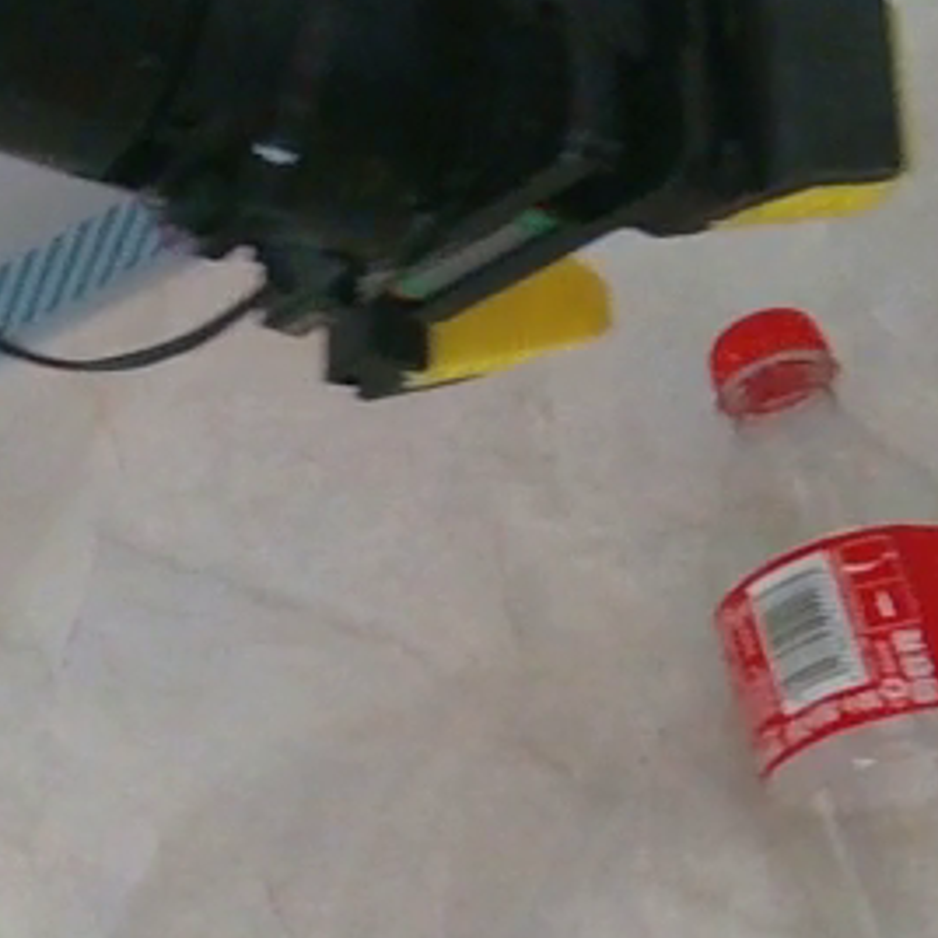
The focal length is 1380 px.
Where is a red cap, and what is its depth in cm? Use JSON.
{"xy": [768, 358], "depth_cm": 35.6}
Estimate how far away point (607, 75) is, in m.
0.230
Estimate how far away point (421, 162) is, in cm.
24.5
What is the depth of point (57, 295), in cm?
57.1
